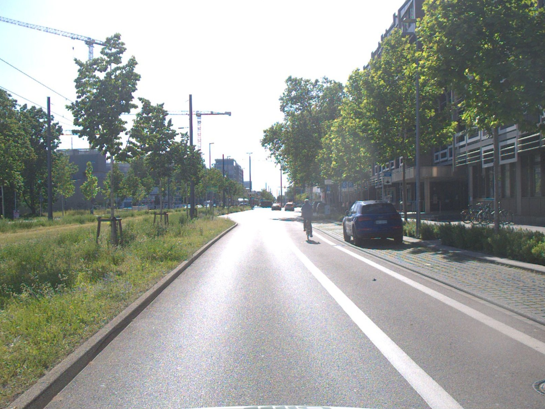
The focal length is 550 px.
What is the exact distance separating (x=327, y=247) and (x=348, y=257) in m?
4.25

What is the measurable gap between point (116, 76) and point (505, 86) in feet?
37.0

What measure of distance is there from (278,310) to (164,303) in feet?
6.16

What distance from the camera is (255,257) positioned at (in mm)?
17040

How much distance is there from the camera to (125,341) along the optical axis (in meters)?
6.37

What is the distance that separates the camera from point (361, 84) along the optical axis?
25.5 meters

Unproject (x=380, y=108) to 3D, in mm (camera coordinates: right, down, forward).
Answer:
(4832, -4082, 24847)

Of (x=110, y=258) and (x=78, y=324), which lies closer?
(x=78, y=324)

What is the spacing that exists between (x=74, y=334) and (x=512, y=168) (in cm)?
2952

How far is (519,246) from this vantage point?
556 inches

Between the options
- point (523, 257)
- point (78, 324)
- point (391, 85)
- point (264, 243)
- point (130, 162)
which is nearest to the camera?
point (78, 324)

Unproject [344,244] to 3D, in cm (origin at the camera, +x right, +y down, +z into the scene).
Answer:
(310, 164, 2385)

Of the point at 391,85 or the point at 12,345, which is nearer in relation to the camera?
the point at 12,345

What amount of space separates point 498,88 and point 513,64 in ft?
2.70

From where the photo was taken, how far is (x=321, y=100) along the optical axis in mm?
72333

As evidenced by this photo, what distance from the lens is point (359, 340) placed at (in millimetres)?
6607

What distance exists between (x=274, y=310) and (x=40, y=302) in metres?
3.42

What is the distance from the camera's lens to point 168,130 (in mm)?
26462

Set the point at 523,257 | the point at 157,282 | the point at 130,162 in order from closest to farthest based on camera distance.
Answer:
the point at 157,282
the point at 523,257
the point at 130,162

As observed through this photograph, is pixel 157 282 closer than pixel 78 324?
No

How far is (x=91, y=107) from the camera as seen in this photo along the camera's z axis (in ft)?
49.5

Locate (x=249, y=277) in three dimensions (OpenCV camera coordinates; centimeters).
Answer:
(-50, 155, 1231)

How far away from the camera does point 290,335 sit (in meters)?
6.73
